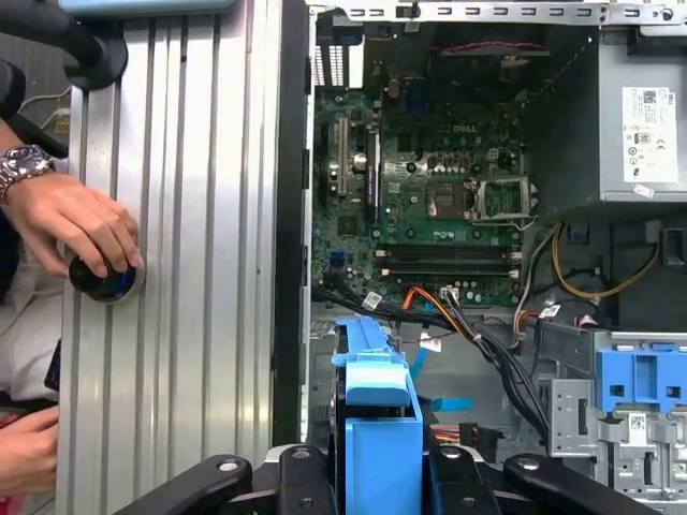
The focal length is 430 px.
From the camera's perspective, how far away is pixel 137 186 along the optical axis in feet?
1.673

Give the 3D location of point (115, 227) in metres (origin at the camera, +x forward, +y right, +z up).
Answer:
(0.463, -0.247, 0.038)

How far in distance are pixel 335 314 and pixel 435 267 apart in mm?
123

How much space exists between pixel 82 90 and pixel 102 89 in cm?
2.6

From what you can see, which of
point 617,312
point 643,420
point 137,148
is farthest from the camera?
point 137,148

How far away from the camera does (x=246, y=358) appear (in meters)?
0.498

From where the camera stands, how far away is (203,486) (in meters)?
0.097

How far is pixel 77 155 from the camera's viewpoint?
51.3 centimetres

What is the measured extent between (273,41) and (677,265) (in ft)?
1.572

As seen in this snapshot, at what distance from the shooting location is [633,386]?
31.8 cm

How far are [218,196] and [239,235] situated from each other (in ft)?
0.174

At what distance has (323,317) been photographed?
19.09 inches

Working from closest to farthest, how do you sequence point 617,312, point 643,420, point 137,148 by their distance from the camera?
point 643,420 → point 617,312 → point 137,148

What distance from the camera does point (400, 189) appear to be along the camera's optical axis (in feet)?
1.585

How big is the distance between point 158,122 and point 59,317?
1.320 ft

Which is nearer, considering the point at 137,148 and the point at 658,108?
the point at 658,108

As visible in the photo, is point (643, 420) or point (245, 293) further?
point (245, 293)

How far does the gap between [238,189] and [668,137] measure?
42.0 centimetres

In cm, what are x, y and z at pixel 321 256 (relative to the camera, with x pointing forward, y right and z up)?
(48.0, -2.2, 0.6)

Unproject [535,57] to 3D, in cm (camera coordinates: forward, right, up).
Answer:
(35.6, 16.4, 17.3)

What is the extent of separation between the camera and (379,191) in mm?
426

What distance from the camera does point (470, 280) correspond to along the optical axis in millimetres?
470

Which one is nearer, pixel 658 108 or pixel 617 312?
pixel 658 108
